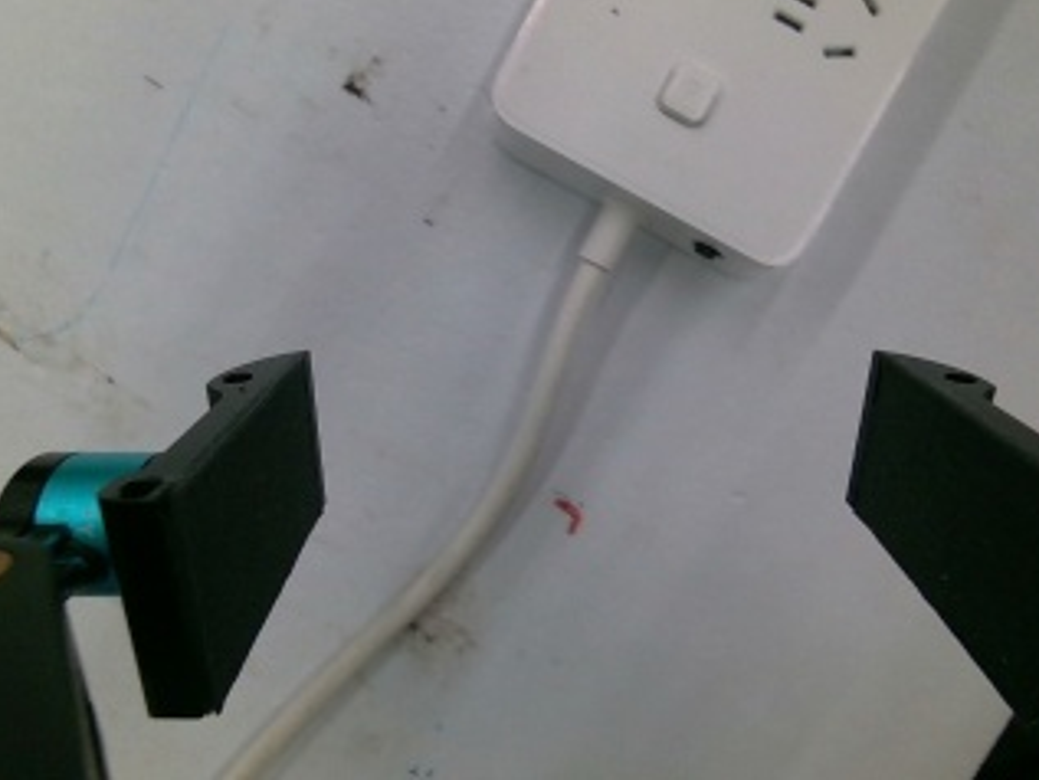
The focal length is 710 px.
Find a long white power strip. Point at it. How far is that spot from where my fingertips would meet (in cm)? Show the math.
Where the fingertips would meet: at (585, 434), depth ≈ 11.4 cm
Long white power strip: at (689, 103), depth ≈ 16.7 cm
Ahead = object depth - fingertip depth = 16.7 - 11.4 = 5.3 cm
Right of the fingertips ≈ 2.9 cm
Down from the fingertips ≈ -7.4 cm
Total distance = sqrt(ahead^2 + right^2 + down^2) = sqrt(5.3^2 + 2.9^2 + (-7.4)^2) = 9.6 cm
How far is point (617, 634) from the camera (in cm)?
20.8
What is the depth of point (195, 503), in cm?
7.1
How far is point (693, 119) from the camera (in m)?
0.167
